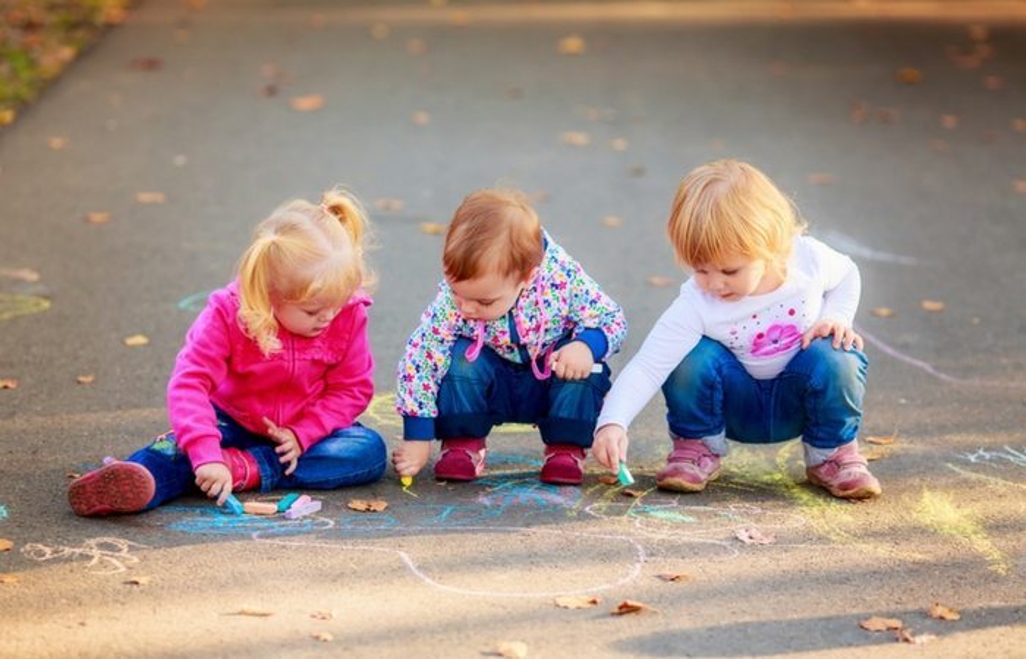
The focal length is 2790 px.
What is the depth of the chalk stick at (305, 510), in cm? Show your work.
Edge pixels: (282, 516), (322, 502)
True size ≈ 11.3 cm
Apparent size = √((322 − 282)² + (516 − 502)²) = 42 px
Distance from the camera = focal length × true size ÷ apparent size = 2790 × 11.3 ÷ 42 = 750.6 cm
